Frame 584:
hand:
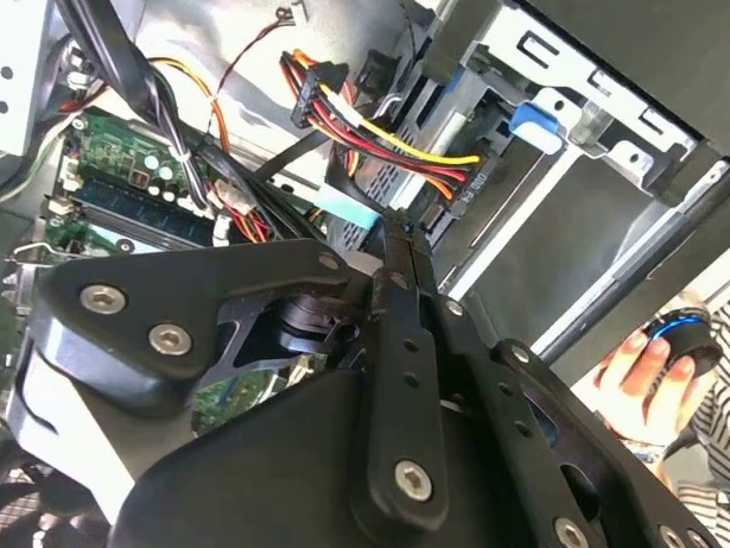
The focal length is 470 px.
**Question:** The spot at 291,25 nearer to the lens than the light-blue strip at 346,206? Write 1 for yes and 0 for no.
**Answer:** 0

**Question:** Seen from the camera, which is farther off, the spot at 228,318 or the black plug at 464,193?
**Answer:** The black plug at 464,193, I'd say.

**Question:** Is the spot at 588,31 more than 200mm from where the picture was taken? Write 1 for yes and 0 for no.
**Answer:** 0

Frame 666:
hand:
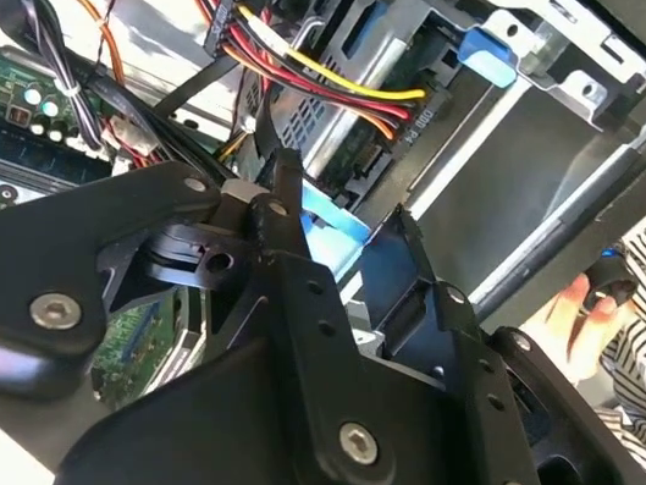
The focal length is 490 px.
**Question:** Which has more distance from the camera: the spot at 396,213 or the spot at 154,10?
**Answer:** That would be the spot at 154,10.

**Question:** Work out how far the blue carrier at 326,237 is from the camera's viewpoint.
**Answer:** Somewhere near 166mm.

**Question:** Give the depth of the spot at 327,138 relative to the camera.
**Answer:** Close to 158mm.

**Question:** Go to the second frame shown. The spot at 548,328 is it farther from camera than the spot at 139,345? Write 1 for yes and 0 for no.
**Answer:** 1

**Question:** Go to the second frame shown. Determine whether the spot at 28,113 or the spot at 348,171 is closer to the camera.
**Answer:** The spot at 348,171, it seems.

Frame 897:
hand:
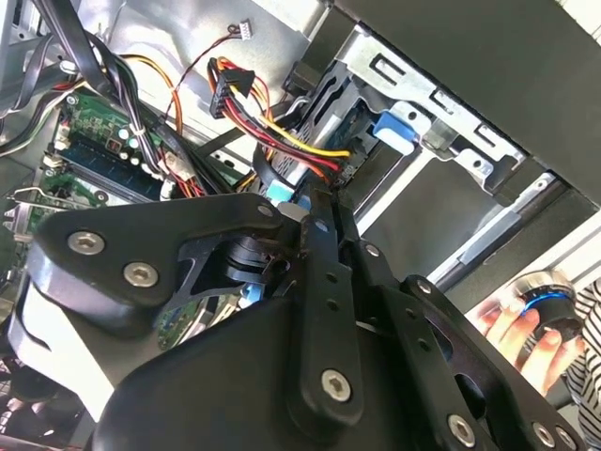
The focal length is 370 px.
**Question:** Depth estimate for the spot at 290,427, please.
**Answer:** I'd estimate 61mm.

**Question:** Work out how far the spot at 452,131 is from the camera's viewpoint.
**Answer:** It's roughly 153mm from the lens.

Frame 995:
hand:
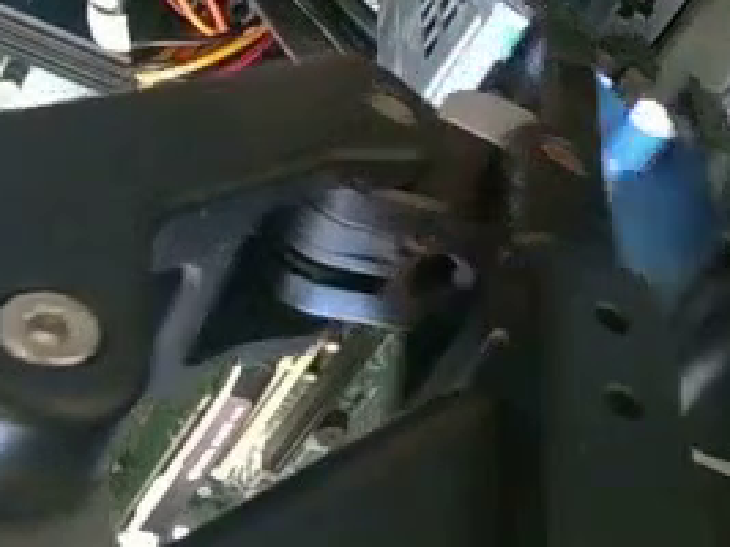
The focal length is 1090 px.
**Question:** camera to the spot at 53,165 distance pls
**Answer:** Depth: 86mm.

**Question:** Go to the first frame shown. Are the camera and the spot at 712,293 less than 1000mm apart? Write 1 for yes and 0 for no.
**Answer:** 1

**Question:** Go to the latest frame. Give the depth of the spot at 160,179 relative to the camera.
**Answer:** I'd estimate 88mm.

